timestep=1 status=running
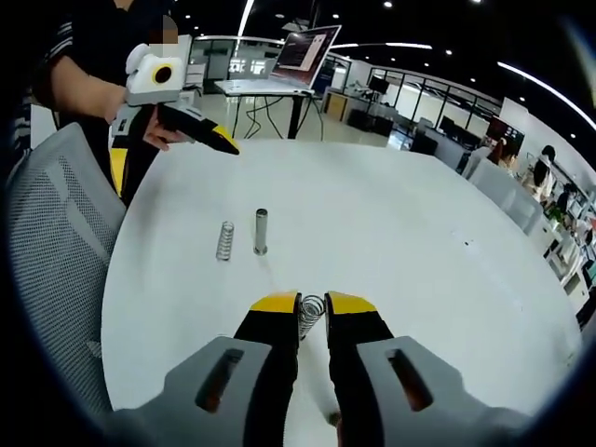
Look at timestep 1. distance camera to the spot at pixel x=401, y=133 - 432.3 cm
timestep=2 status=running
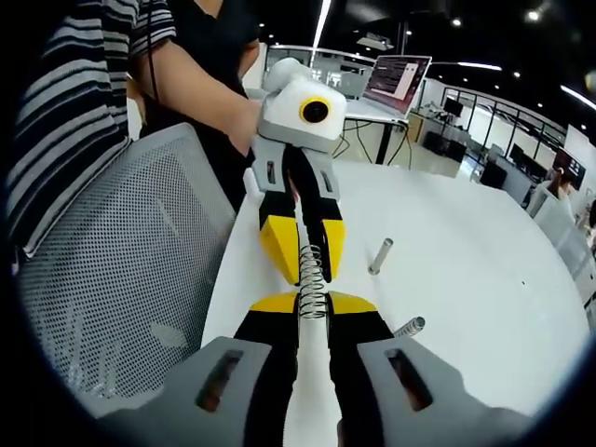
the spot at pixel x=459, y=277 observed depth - 25.0 cm
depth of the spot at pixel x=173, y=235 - 19.3 cm
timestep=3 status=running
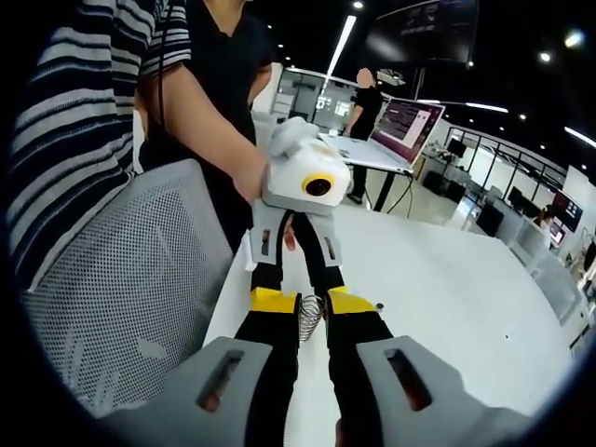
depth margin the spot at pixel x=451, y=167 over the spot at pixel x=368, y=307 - 372.1 cm
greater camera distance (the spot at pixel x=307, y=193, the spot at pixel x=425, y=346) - the spot at pixel x=425, y=346
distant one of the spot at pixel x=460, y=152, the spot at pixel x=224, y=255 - the spot at pixel x=460, y=152
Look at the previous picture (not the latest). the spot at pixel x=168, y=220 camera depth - 18.9 cm
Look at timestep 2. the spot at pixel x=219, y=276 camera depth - 22.1 cm
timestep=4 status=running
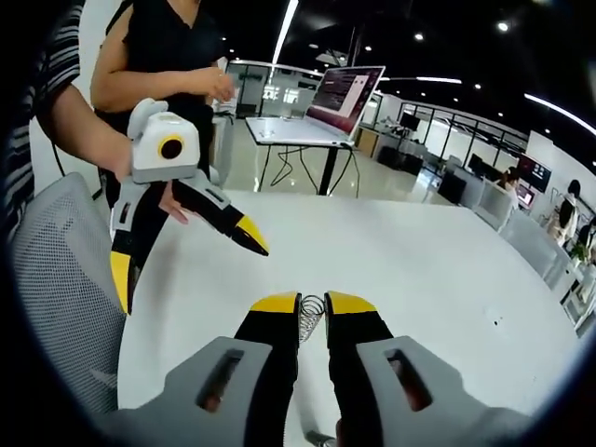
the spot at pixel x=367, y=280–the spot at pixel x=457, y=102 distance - 580.8 cm
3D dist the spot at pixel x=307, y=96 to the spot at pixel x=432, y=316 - 534.4 cm
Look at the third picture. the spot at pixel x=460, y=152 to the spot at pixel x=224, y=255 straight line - 511.2 cm
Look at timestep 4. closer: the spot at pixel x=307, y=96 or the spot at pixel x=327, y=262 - the spot at pixel x=327, y=262
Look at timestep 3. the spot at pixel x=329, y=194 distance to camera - 17.9 cm
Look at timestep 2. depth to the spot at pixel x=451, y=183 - 61.2 cm
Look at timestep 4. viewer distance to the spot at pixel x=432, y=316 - 24.8 cm
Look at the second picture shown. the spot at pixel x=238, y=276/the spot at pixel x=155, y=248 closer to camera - the spot at pixel x=155, y=248
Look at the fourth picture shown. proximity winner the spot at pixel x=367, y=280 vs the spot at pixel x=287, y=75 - the spot at pixel x=367, y=280
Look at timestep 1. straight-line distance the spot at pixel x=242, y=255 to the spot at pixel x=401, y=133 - 525.3 cm
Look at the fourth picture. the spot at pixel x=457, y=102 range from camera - 338.4 cm
